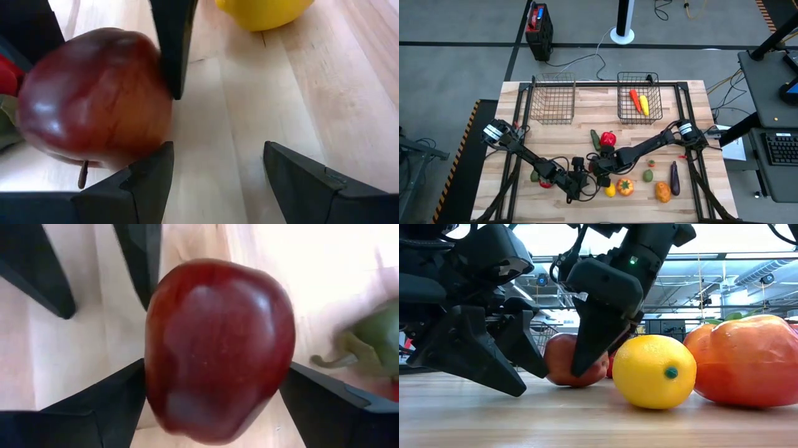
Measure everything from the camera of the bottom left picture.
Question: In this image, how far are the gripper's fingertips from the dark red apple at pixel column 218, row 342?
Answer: roughly 45 millimeters

